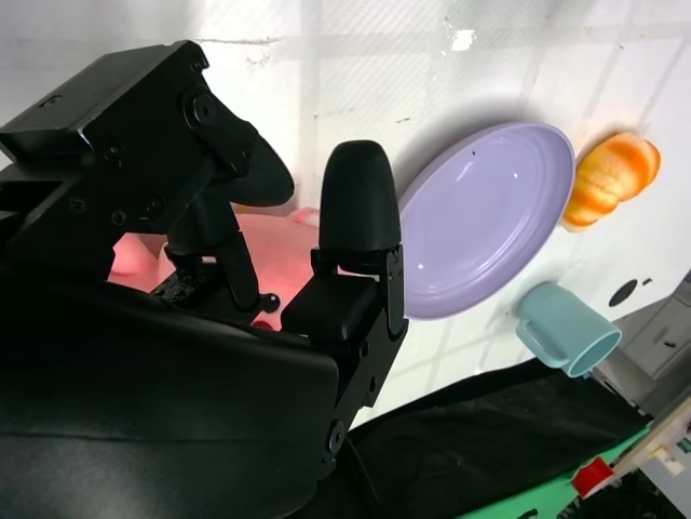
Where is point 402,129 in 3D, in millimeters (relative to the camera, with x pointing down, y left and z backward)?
(-91, -37, -291)

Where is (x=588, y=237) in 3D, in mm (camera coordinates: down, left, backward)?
(-30, -282, -496)

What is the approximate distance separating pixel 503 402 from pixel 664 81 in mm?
698

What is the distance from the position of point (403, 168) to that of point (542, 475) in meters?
0.813

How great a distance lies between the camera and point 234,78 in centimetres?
22.9

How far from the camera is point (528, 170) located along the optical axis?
1.184 ft

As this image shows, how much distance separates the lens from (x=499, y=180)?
0.357 meters

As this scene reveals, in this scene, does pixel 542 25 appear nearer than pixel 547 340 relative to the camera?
Yes

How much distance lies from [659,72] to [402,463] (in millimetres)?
731

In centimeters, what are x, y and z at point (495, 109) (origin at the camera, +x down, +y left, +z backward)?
(-11.3, -10.8, -31.3)

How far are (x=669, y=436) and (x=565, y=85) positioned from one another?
2.061m

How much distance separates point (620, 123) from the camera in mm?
389

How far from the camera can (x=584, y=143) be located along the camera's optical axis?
382 millimetres

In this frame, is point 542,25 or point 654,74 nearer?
point 542,25

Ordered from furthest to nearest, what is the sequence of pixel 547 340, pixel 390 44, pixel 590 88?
1. pixel 547 340
2. pixel 590 88
3. pixel 390 44

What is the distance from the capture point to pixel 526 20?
27.8 centimetres

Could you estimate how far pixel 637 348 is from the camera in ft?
5.610

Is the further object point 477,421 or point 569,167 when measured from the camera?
point 477,421

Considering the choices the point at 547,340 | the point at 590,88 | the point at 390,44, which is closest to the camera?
the point at 390,44

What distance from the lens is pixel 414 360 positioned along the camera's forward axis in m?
0.498

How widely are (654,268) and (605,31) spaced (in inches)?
18.81

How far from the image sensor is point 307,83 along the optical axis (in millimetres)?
247

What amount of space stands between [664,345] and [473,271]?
5.441 ft
